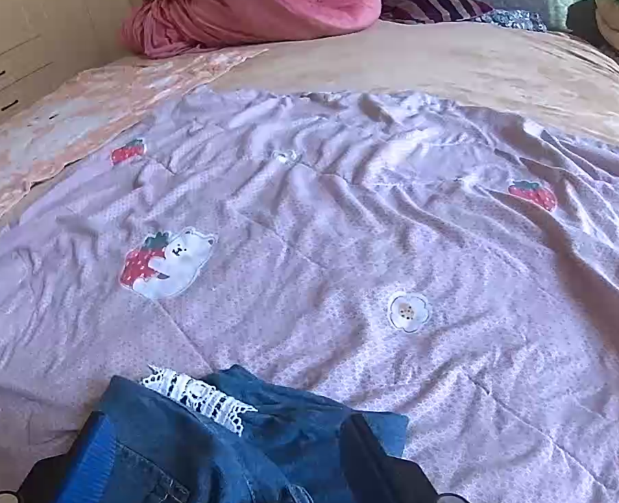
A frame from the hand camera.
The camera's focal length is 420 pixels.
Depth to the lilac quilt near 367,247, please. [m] In camera coordinates, the lilac quilt near 367,247 has a depth of 0.354 m.
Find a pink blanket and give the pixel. 251,2
